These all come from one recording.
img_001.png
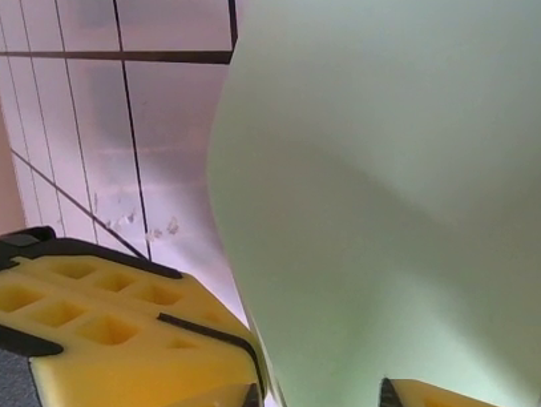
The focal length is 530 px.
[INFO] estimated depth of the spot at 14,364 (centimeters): 9.3
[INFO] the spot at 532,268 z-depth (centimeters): 8.8
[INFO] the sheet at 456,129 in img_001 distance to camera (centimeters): 9.6
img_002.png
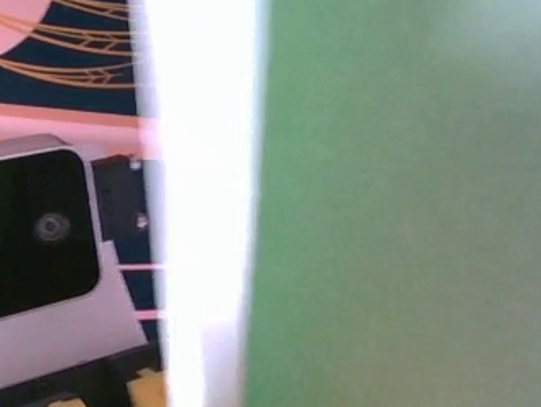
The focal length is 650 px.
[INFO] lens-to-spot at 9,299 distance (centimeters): 16.6
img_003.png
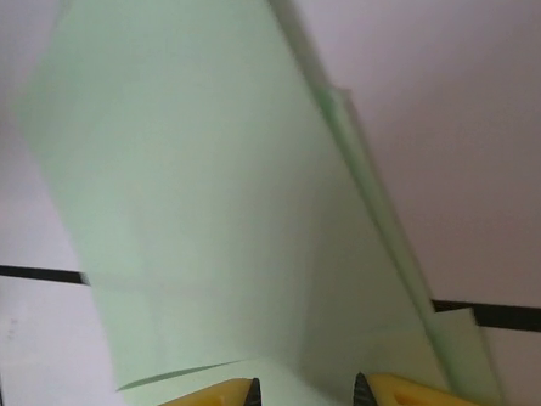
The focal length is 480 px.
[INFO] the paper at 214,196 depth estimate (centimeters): 11.1
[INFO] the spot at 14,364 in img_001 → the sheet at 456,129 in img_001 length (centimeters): 8.9
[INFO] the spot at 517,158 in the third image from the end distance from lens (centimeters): 8.6
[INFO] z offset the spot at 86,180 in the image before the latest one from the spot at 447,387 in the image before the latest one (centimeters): 9.5
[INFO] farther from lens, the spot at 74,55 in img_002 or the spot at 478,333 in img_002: spot at 74,55 in img_002
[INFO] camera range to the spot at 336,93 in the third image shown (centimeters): 9.0
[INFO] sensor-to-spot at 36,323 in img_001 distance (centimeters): 10.4
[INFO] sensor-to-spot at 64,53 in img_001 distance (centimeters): 31.8
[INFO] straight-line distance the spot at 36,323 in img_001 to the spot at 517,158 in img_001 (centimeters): 9.4
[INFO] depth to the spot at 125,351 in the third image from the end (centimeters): 9.8
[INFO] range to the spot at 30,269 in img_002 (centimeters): 16.7
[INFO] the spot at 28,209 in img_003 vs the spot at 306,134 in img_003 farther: spot at 28,209 in img_003
